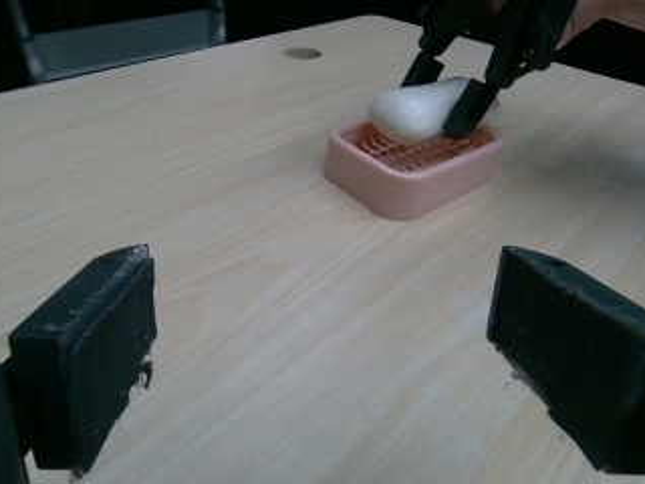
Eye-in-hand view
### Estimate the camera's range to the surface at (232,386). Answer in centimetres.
It's roughly 19.7 cm from the lens.

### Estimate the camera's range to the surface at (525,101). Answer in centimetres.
It's roughly 48.8 cm from the lens.

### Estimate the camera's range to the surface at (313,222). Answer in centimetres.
It's roughly 29.3 cm from the lens.

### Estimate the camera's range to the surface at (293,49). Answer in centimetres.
It's roughly 56.5 cm from the lens.

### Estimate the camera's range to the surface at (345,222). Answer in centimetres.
It's roughly 29.7 cm from the lens.

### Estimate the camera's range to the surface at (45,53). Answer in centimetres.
It's roughly 134.6 cm from the lens.

